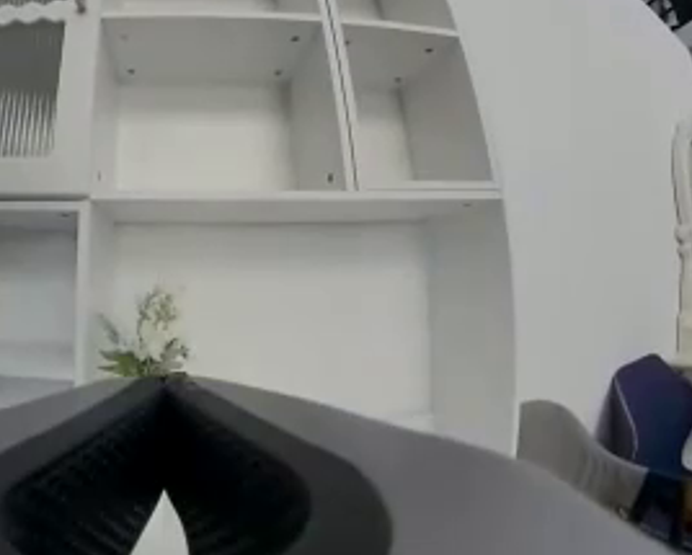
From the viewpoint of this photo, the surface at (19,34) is 14.8 in away.
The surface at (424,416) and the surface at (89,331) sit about 29.5 in from each other.
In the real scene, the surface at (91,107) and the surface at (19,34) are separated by 7.8 in, point to point.
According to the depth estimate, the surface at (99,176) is 19.5 in from the camera.
